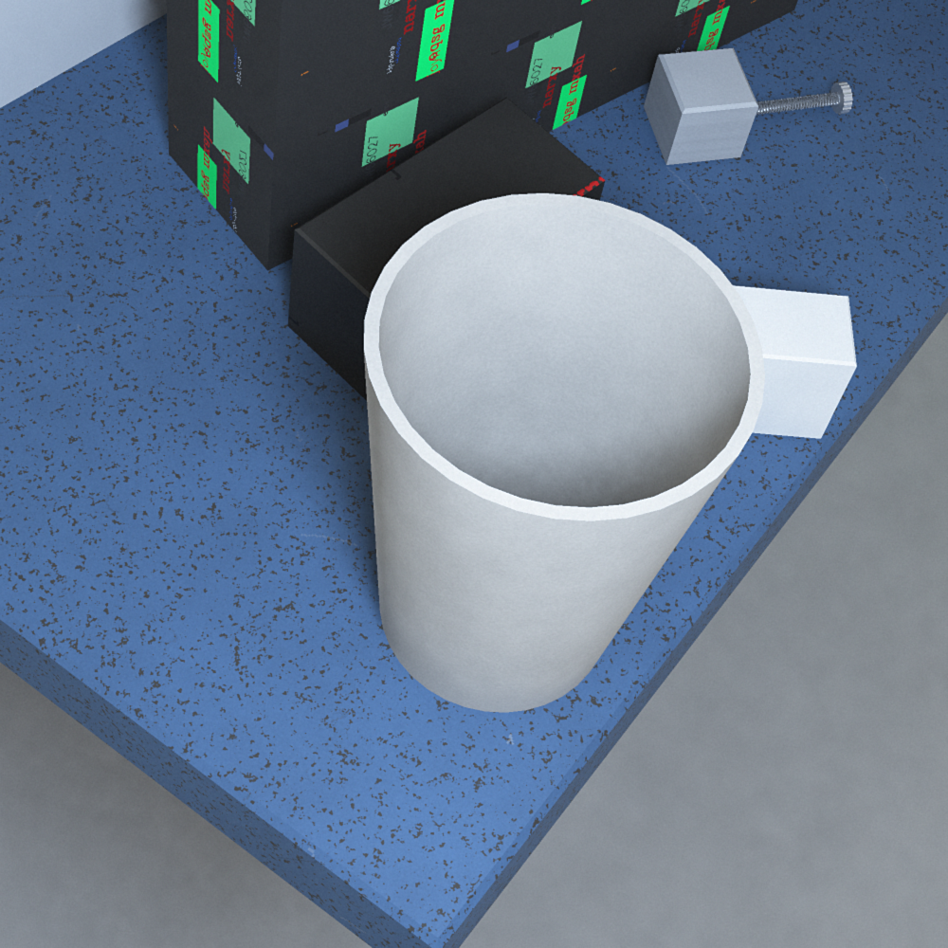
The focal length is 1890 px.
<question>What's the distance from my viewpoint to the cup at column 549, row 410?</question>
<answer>45.2 centimetres</answer>
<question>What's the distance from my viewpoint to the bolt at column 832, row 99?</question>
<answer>57.8 centimetres</answer>
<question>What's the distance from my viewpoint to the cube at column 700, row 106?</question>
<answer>54.4 centimetres</answer>
